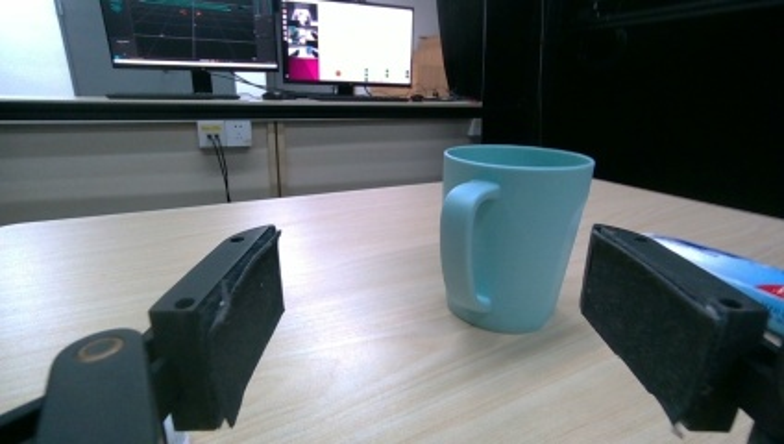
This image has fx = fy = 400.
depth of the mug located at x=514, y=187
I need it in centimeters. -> Somewhere near 20.3 centimeters.
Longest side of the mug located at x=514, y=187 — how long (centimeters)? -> My estimate is 12.6 centimeters.
